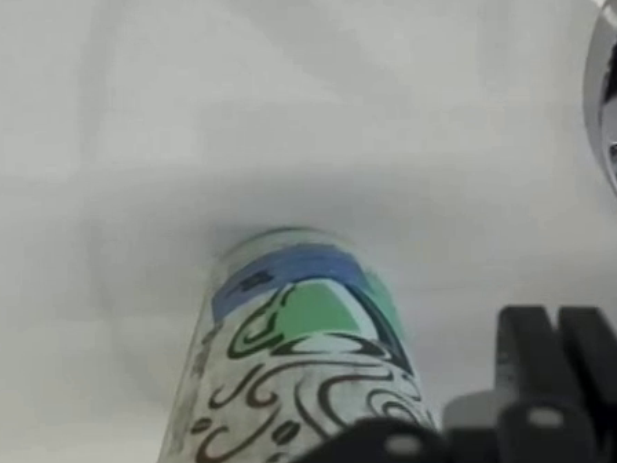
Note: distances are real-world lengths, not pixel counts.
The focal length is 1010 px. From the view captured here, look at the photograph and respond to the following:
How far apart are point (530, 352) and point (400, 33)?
0.494 ft

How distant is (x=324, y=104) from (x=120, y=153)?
0.061 m

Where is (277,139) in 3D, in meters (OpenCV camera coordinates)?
(-0.009, -0.027, 0.297)

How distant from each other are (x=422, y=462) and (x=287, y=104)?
0.186 m

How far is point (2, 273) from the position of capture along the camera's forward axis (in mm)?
321

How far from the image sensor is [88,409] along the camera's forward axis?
0.353m

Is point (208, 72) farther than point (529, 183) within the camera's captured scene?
No

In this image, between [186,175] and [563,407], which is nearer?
[563,407]

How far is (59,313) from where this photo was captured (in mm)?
330

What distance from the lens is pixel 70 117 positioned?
29.2 centimetres

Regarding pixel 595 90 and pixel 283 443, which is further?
pixel 595 90

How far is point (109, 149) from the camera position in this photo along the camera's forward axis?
0.978 feet

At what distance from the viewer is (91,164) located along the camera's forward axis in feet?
0.987

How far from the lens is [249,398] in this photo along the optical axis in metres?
0.247

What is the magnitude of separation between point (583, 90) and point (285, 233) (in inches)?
3.90

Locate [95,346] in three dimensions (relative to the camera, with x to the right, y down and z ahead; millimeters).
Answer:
(-70, 38, 338)

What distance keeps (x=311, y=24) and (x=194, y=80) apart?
0.120 feet

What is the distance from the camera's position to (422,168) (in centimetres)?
30.3

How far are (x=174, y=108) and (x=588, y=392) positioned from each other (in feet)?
0.589

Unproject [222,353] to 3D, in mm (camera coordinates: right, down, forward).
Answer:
(-23, 33, 272)

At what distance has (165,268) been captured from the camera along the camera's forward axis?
321 millimetres

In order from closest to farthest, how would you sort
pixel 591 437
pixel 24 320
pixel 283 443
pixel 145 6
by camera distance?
pixel 591 437, pixel 283 443, pixel 145 6, pixel 24 320

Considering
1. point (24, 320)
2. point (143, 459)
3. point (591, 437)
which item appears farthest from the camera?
point (143, 459)
